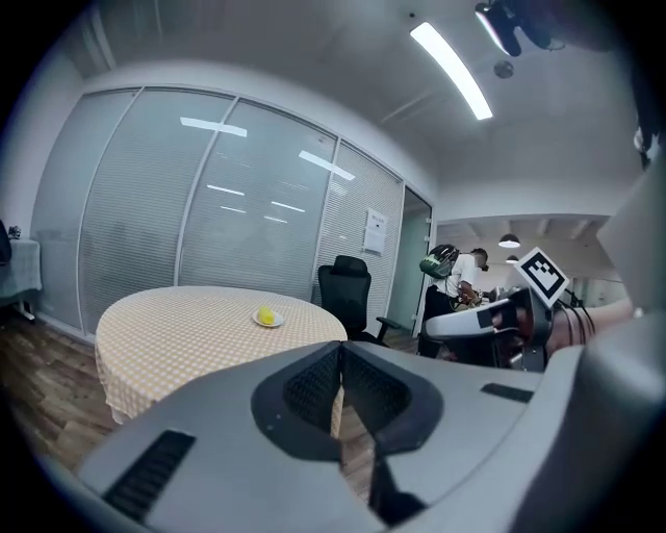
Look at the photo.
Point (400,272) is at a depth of 8 feet.
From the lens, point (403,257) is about 8 feet away.
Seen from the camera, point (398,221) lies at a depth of 7 feet.
